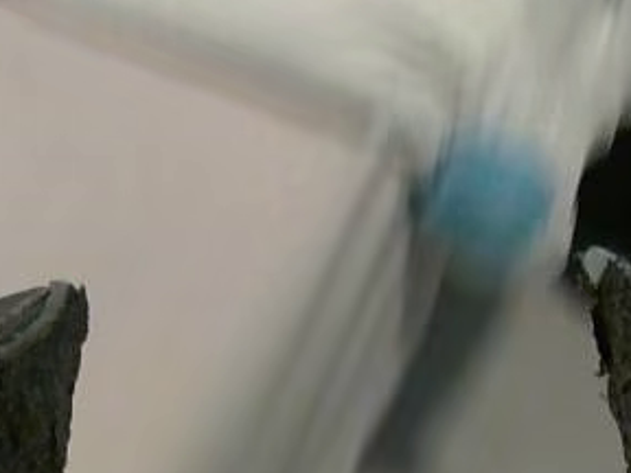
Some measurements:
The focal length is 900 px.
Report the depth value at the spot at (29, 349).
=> ~8.5 cm
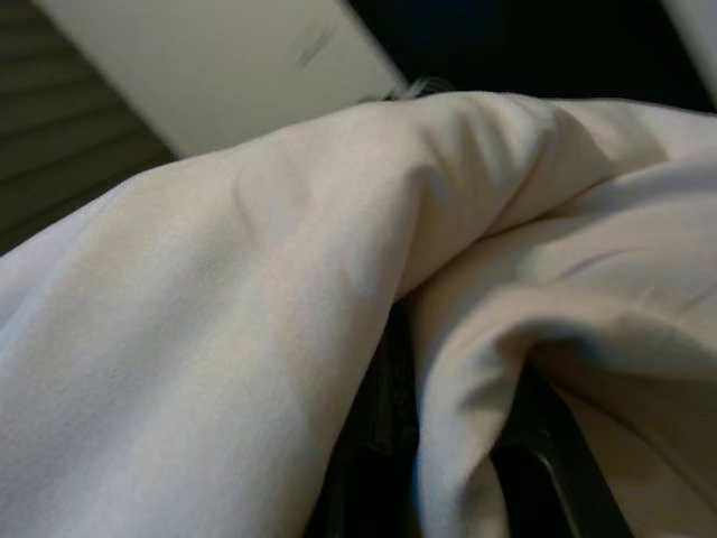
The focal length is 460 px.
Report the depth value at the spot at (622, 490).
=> ~7.7 cm
